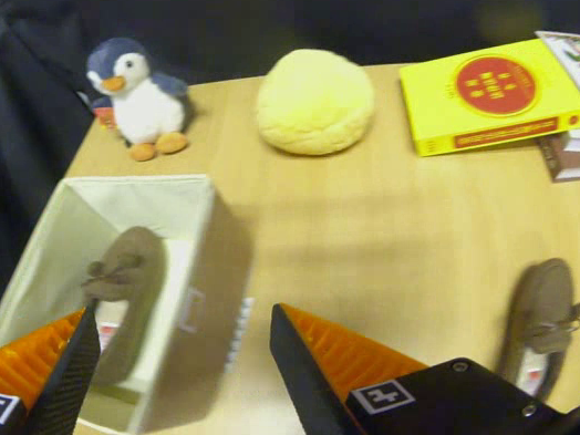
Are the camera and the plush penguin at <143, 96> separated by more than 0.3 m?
yep
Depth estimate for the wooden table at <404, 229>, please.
Depth: 0.439 m.
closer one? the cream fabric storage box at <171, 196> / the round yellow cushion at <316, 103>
It looks like the cream fabric storage box is nearer.
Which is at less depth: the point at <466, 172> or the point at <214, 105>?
Looks like the point at <466, 172>.
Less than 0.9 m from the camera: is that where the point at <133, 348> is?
yep
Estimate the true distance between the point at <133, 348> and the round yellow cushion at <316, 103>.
Just about 0.407 m.
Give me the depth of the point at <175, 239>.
0.442 m.
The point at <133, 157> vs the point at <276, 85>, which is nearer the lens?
The closer one is the point at <276, 85>.
